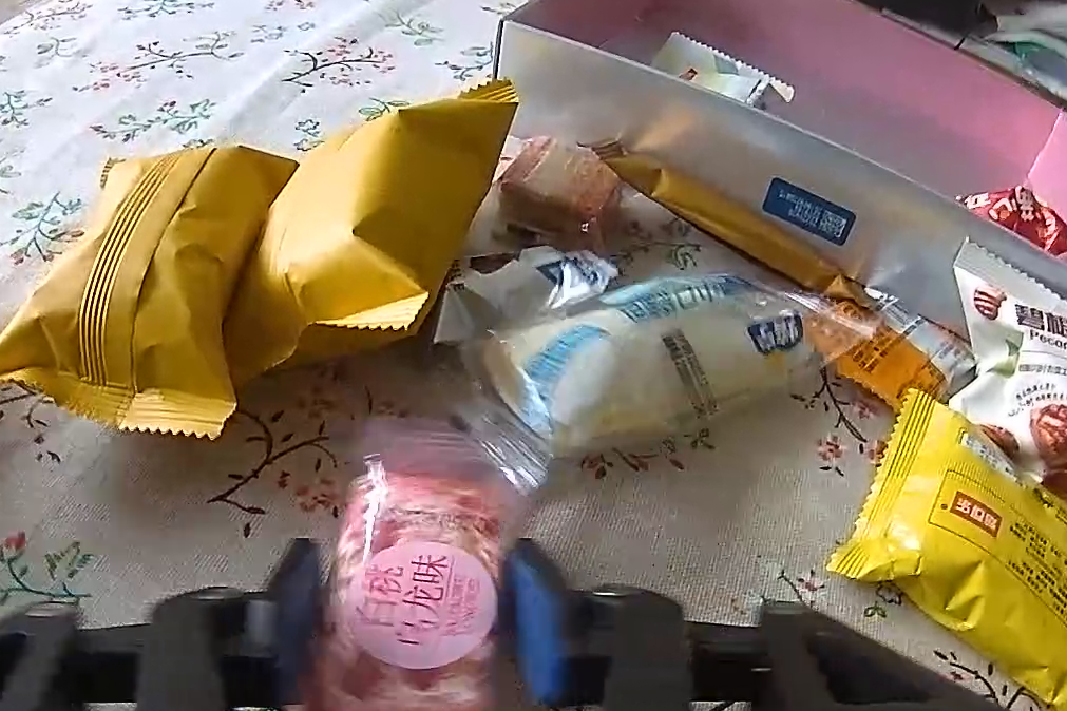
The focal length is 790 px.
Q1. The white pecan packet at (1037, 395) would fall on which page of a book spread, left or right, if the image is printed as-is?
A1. Right

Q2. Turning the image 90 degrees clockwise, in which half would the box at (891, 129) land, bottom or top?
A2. Bottom

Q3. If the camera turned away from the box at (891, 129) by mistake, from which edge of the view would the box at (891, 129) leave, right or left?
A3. Right

